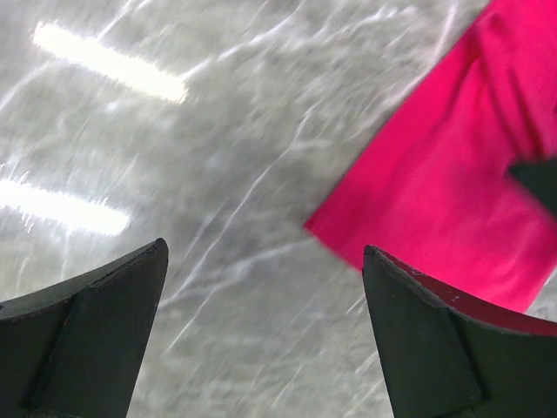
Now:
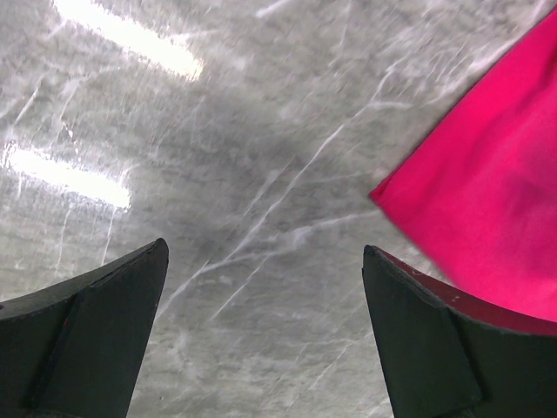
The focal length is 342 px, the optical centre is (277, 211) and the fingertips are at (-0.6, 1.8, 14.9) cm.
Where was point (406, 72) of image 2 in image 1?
[323, 114]
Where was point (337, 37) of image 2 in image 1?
[254, 91]
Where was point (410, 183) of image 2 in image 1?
[338, 212]
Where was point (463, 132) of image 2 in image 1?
[383, 162]
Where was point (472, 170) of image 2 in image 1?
[395, 195]
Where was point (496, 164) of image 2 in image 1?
[413, 189]
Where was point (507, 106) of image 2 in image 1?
[421, 135]
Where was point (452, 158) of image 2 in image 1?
[375, 185]
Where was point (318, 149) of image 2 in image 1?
[249, 190]
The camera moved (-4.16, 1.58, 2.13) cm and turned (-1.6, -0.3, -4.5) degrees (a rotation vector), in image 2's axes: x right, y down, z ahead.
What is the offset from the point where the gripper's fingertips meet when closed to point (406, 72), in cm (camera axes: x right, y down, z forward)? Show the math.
Same point in image 1: (323, 114)
Lens distortion: small
With the camera's turn undone = (323, 114) rotated by (1.6, 0.3, 4.5) degrees = (333, 108)
Disparity in x = 333 − 406 = -73 px
Pixels from centre = 333 − 277 = 56 px
Depth = (focal length × move right − pixels from centre × move ahead) ÷ disparity = (342 × (-4.16) − 56 × 2.13) ÷ (-73) = (-1422.72 − 119.28) ÷ (-73) = -1542 ÷ (-73) = 21.1 cm
Right of the camera = (x − centre x) × depth ÷ focal length = (406 − 277) × 21.1 ÷ 342 = 8.0 cm
Down from the camera = (y − centre y) × depth ÷ focal length = (72 − 211) × 21.1 ÷ 342 = -8.6 cm
From the fingertips = (right, down, depth) − fingertips = (8.0, -8.6, 21.1) − (-0.6, 1.8, 14.9) = (8.6, -10.4, 6.2) cm
Between the fingers? no
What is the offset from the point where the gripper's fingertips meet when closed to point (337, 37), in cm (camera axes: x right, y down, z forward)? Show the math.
Same point in image 1: (254, 91)
Lens distortion: small
With the camera's turn undone = (254, 91) rotated by (1.6, 0.3, 4.5) degrees = (266, 79)
Disparity in x = 266 − 337 = -71 px
Pixels from centre = 266 − 277 = -11 px
Depth = (focal length × move right − pixels from centre × move ahead) ÷ disparity = (342 × (-4.16) − (-11) × 2.13) ÷ (-71) = (-1422.72 − (-23.43)) ÷ (-71) = -1399.29 ÷ (-71) = 19.7 cm
Right of the camera = (x − centre x) × depth ÷ focal length = (337 − 277) × 19.7 ÷ 342 = 3.5 cm
Down from the camera = (y − centre y) × depth ÷ focal length = (37 − 211) × 19.7 ÷ 342 = -10.0 cm
From the fingertips = (right, down, depth) − fingertips = (3.5, -10.0, 19.7) − (-0.6, 1.8, 14.9) = (4.1, -11.8, 4.8) cm
Between the fingers? no
